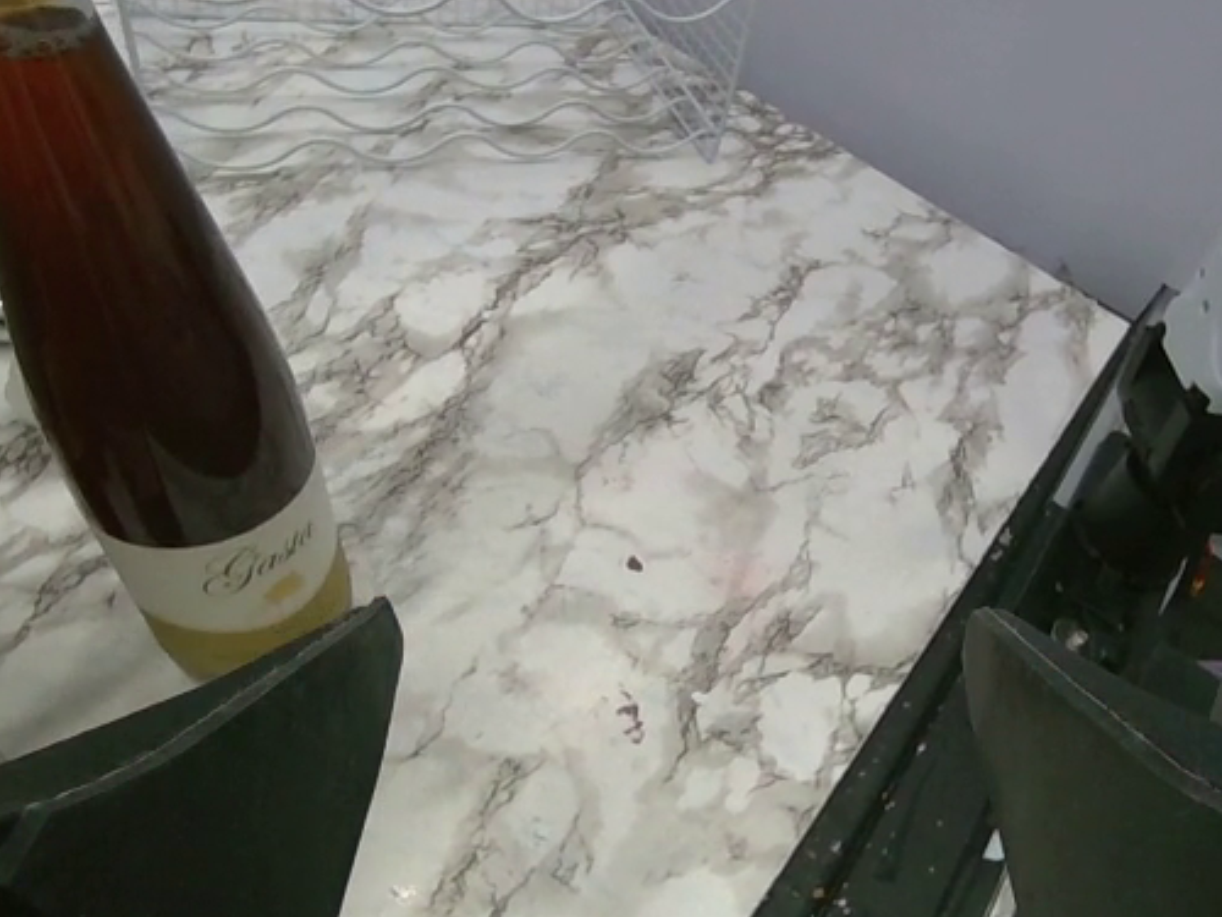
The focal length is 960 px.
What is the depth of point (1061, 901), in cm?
10.8
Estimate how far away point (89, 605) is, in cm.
39.2
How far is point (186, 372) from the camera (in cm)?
25.6
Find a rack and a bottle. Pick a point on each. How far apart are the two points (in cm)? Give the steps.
Rack: pixel (392, 37), depth ≈ 71.3 cm
Bottle: pixel (155, 368), depth ≈ 25.0 cm
Gap in the image plane ≈ 33.2 cm
Depth gap = 71.3 - 25.0 = 46.3 cm
Straight-line distance = √(gap in the image plane² + depth gap²) = √(33.2² + 46.3²) = 57.0 cm
